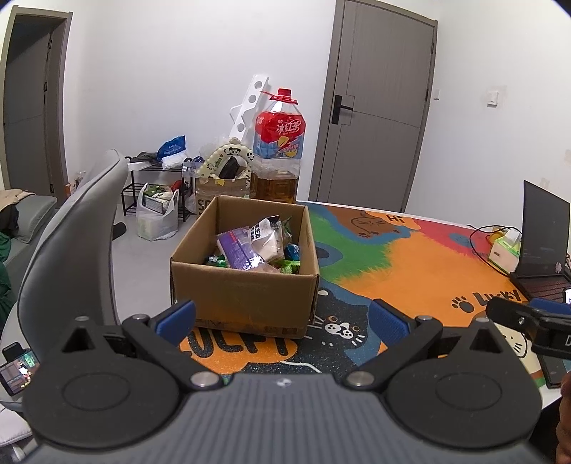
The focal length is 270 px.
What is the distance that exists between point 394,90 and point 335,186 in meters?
0.938

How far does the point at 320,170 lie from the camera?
6.729 ft

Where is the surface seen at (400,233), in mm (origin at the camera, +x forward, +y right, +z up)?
(626, 296, 14)

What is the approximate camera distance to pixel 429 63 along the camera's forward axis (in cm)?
155.5

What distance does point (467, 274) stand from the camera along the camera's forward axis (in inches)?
18.94

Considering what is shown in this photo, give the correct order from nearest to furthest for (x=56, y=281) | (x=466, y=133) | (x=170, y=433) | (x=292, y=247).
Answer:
1. (x=170, y=433)
2. (x=56, y=281)
3. (x=292, y=247)
4. (x=466, y=133)

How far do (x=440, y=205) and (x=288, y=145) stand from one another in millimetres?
1504

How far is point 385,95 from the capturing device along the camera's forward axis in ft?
5.689

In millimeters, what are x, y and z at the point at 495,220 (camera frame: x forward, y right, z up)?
(1047, 1101, 97)

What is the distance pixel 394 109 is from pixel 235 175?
1341mm

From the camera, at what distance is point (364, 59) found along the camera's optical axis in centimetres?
160.7

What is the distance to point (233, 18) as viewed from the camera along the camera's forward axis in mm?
1466

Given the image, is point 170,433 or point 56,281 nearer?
point 170,433

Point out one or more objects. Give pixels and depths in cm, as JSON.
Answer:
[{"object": "grey chair", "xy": [71, 243], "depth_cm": 27.5}, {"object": "brown cardboard box", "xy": [246, 300], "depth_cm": 26.7}, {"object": "large tea bottle", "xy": [277, 154], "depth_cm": 55.6}]

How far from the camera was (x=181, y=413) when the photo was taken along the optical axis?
0.148 feet

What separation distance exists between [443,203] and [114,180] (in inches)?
71.99

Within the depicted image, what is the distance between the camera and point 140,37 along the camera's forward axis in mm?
1484

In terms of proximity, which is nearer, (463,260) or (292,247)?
(292,247)
